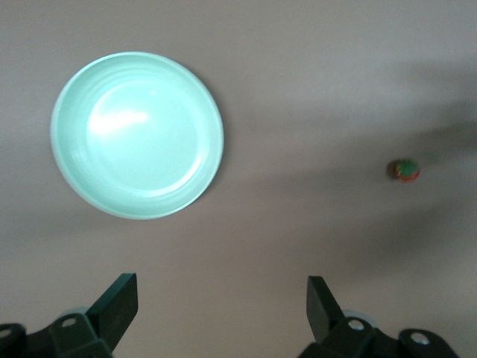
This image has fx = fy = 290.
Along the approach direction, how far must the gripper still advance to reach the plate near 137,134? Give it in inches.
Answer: approx. 8.3 in
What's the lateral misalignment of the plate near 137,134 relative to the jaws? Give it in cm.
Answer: left by 12.1 cm
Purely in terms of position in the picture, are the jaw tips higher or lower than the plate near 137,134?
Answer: lower
